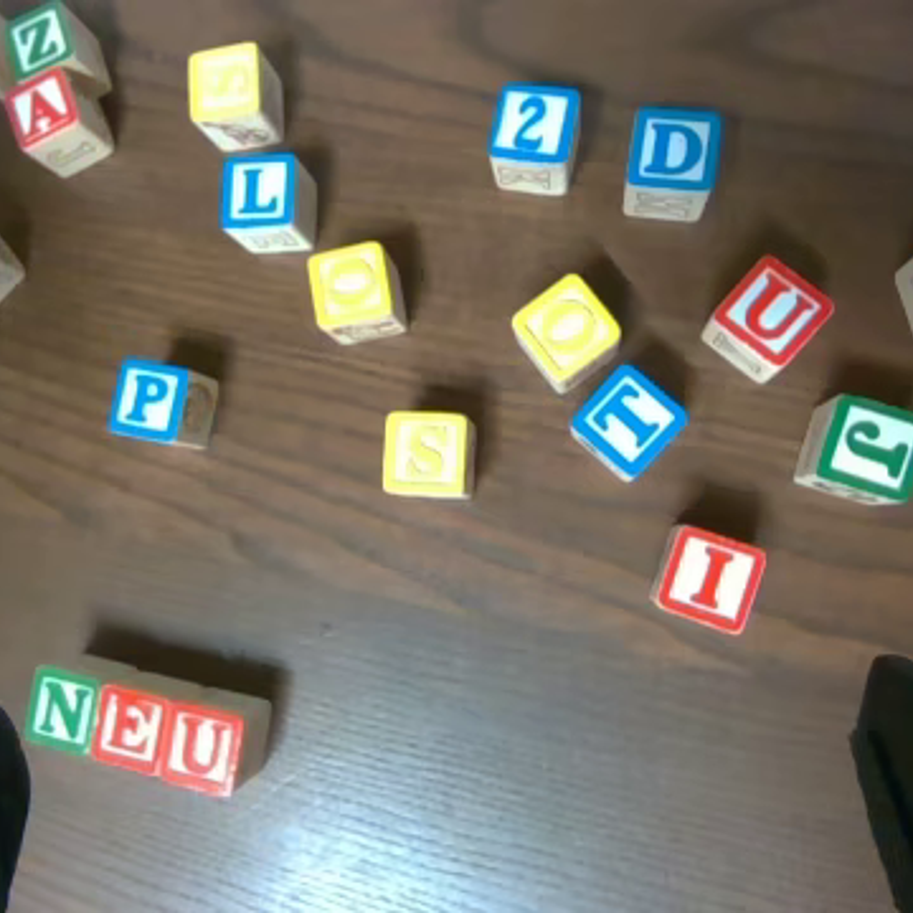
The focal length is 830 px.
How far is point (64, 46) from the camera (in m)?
0.352
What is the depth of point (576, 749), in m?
0.311
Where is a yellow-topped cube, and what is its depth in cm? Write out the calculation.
Location: (564, 328)
Edge pixels: (540, 297), (594, 367)
Size in pixels = √((594 − 540)² + (367 − 297)²) = 88 px
Real size ≈ 3.2 cm
Depth = focal length × real size / size in pixels = 830 × 3.2 / 88 = 30.2 cm
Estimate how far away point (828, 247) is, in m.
0.309
